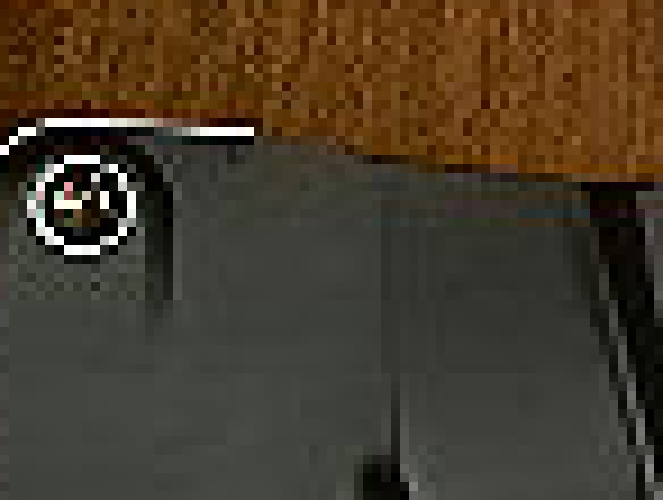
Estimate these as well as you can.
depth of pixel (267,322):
17.8 inches.
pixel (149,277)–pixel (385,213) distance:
6.4 inches.
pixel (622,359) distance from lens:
21.6 inches.
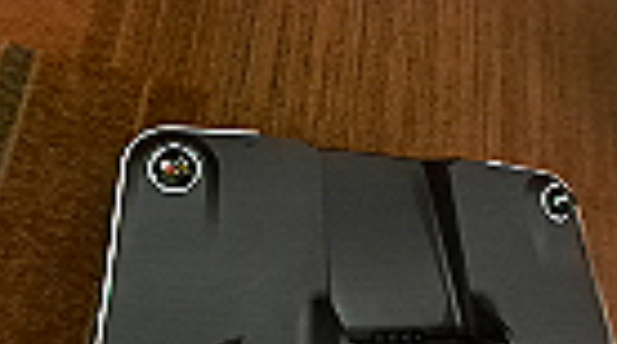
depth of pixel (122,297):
16.0 inches.
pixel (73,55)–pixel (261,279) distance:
22.3 inches.
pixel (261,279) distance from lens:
17.1 inches.
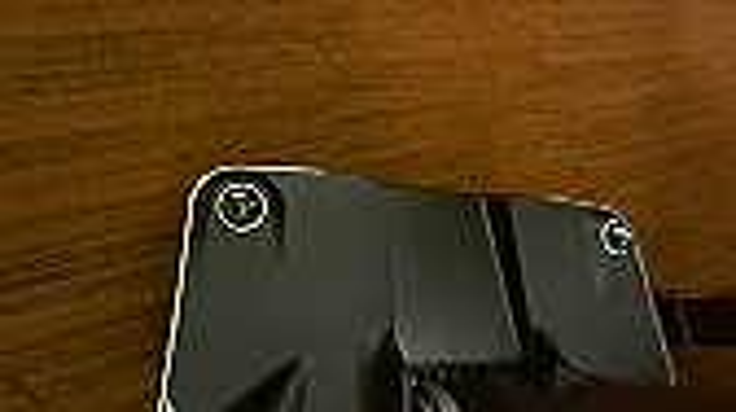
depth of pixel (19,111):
26.7 inches.
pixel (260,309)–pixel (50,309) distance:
17.1 inches.
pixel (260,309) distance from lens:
16.8 inches.
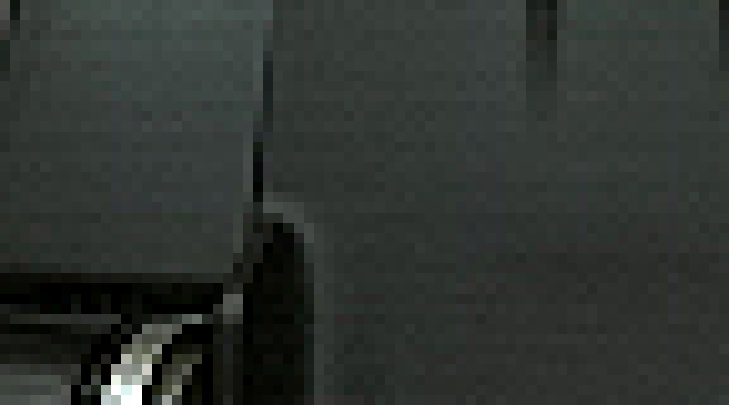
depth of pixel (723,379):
14.9 inches.
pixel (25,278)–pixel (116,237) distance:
2.1 inches.
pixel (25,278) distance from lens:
19.0 inches.
